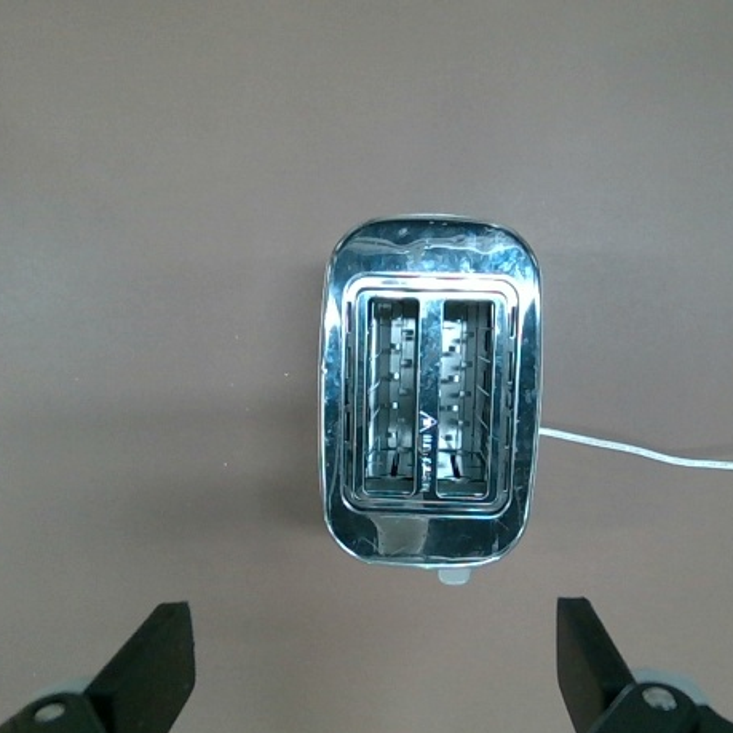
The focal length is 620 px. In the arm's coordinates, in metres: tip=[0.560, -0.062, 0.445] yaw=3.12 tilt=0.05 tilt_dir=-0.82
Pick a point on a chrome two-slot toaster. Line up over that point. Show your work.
Chrome two-slot toaster: pixel (433, 412)
Where the gripper would land: (409, 437)
Error right in the picture ≈ 0.018 m
Error up in the picture ≈ 0.018 m
Picture right, in the arm's axes = (cos(yaw), sin(yaw)) = (cos(3.12), sin(3.12)) = (-1.000, 0.022)
Picture up, in the arm's axes = (-sin(yaw), cos(yaw)) = (-0.022, -1.000)
Move = error right · picture right + error up · picture up = 0.018 · (-1.000, 0.022) + 0.018 · (-0.022, -1.000) = (-0.018, -0.018) m
Target = tip + move = (0.560, -0.062) + (-0.018, -0.018) = (0.542, -0.080) m
Distance to move = √((-0.018)² + (-0.018)²) = 0.025 m
Lined up to begin with (within 0.02 m)? 0.025 ≥ 0.02, so no
